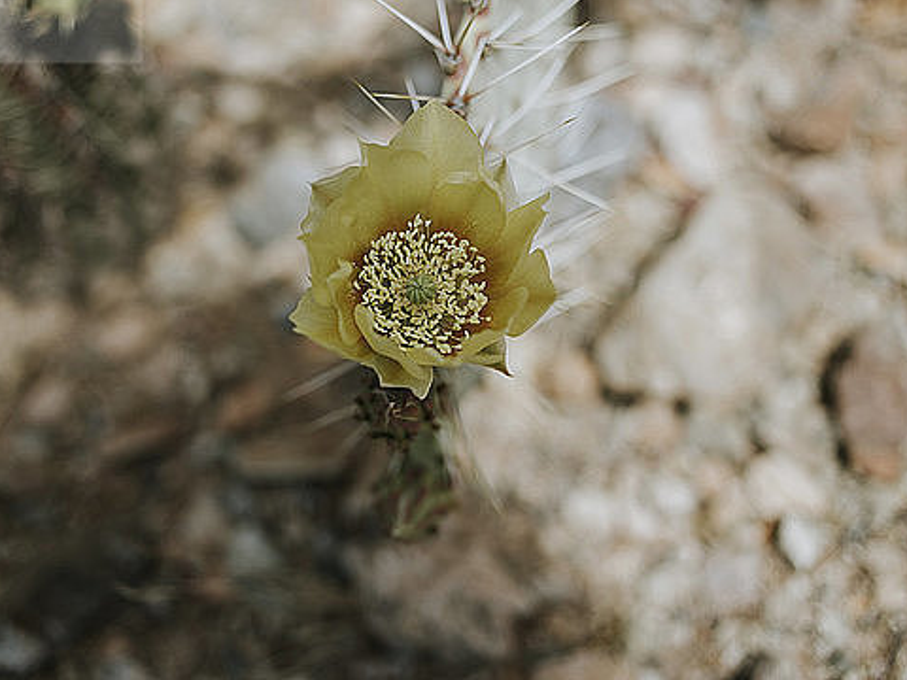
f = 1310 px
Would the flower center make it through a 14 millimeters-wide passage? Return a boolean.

false

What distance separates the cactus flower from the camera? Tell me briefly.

Maybe 323 millimeters.

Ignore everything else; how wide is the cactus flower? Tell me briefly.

61 millimeters, roughly.

